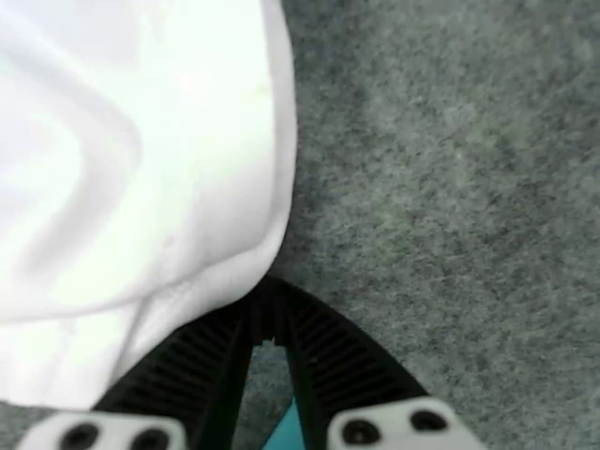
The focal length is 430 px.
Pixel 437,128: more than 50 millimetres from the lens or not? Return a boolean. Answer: True
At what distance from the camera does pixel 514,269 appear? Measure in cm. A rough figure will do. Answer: 13 centimetres.
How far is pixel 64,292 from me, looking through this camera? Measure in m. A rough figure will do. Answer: 0.07 metres.
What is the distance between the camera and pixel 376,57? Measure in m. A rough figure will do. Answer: 0.10 metres.
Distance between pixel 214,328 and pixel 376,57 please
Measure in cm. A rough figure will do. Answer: 8 centimetres.
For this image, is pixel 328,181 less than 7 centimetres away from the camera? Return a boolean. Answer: False
